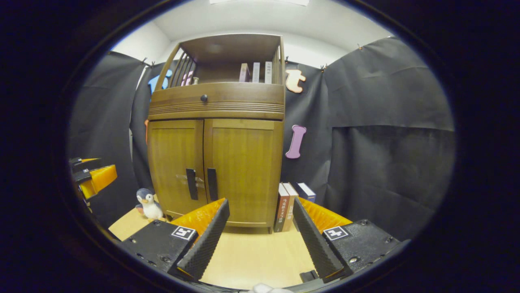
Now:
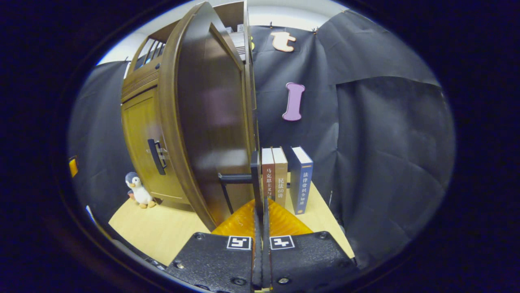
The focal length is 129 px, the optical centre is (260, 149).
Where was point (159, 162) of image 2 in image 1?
[194, 189]
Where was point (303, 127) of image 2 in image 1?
[300, 164]
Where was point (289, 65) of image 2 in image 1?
[297, 107]
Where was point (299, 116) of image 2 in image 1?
[298, 155]
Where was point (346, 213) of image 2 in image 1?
hidden
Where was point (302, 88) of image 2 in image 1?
[304, 130]
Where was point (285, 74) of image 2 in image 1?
[292, 116]
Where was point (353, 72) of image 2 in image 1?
[350, 119]
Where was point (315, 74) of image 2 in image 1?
[317, 116]
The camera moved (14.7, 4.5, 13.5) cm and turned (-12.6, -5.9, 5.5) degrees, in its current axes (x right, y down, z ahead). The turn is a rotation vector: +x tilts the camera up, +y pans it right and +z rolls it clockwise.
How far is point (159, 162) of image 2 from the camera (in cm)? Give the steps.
In image 1: (194, 189)
Lens distortion: too large to triangulate
Estimated depth ≈ 32.8 cm
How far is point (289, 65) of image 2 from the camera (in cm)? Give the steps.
In image 1: (297, 107)
Lens distortion: too large to triangulate
Estimated depth ≈ 73.7 cm
